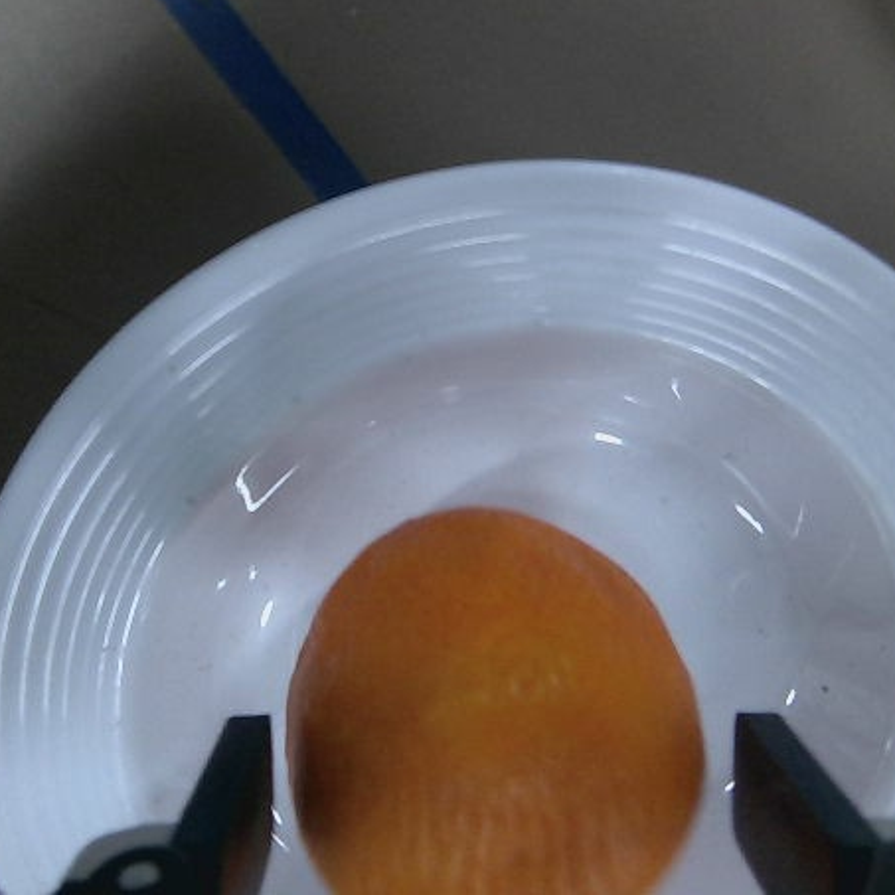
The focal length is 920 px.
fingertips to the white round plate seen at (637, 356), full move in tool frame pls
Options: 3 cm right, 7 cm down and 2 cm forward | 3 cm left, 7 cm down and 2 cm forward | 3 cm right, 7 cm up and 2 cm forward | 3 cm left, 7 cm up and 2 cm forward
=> 3 cm right, 7 cm up and 2 cm forward
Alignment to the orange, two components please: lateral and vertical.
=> 0 cm left and 2 cm up
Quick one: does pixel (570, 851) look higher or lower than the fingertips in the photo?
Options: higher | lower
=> lower
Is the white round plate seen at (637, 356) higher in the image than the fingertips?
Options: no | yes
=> yes
